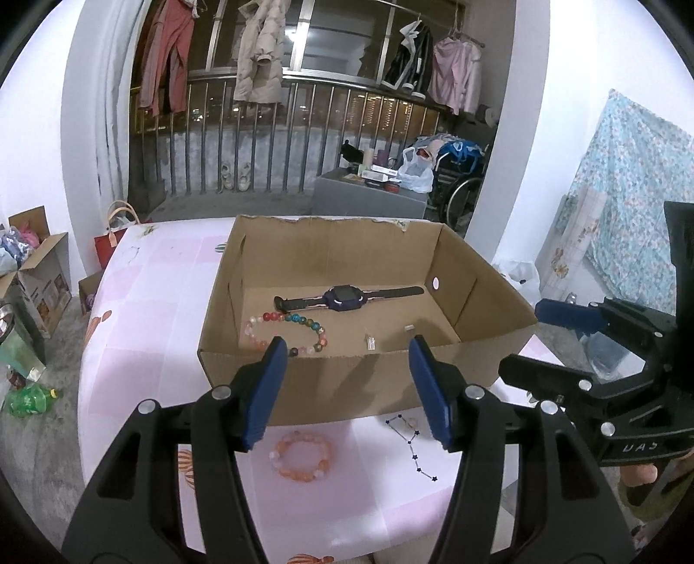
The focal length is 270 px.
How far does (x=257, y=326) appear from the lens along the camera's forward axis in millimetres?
307

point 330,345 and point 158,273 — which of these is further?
point 158,273

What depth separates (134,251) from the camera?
1.286 feet

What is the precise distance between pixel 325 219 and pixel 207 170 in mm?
2147

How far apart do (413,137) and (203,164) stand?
190.7 cm

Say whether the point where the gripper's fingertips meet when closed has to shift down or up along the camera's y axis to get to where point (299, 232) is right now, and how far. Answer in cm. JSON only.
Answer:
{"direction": "up", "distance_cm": 9.0}

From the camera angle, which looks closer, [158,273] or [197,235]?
[158,273]

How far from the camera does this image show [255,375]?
3.32 inches

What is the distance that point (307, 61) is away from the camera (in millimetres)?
1709

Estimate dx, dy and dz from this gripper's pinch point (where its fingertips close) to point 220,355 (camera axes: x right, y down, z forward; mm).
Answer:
(-74, 12, 7)

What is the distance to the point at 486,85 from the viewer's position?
1516 millimetres

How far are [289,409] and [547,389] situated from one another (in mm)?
179

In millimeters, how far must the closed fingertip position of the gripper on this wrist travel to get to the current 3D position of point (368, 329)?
206

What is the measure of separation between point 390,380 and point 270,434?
0.398 feet

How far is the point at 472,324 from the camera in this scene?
1.031ft

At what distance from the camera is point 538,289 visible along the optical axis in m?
1.21

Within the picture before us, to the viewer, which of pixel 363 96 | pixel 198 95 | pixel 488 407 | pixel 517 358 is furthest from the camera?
pixel 363 96

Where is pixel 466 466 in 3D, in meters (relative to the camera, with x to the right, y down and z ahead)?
(0.028, 0.045, 0.046)

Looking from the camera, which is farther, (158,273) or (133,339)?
(158,273)

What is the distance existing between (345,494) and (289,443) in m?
0.07

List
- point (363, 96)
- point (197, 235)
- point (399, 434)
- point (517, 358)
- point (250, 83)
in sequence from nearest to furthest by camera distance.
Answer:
point (517, 358), point (399, 434), point (197, 235), point (250, 83), point (363, 96)

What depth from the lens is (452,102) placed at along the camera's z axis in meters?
1.61

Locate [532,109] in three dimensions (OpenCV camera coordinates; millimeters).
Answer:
(917, -831, 892)

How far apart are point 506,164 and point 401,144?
1.31 meters

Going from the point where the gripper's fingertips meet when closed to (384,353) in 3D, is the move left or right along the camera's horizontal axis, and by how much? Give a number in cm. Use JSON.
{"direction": "right", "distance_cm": 2.3}

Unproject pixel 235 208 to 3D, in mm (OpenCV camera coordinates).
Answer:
(-835, -501, 1813)

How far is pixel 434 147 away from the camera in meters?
1.58
